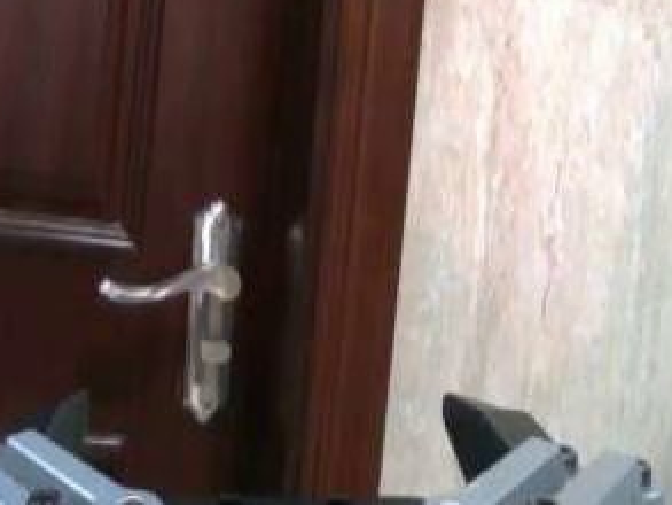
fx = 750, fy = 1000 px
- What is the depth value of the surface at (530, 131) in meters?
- 0.645 m or so.
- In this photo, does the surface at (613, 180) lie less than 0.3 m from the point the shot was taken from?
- No.
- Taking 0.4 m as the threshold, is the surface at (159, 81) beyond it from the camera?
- Yes.
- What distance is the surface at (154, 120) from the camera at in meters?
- About 0.621 m.
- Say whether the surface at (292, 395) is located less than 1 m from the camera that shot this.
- Yes.
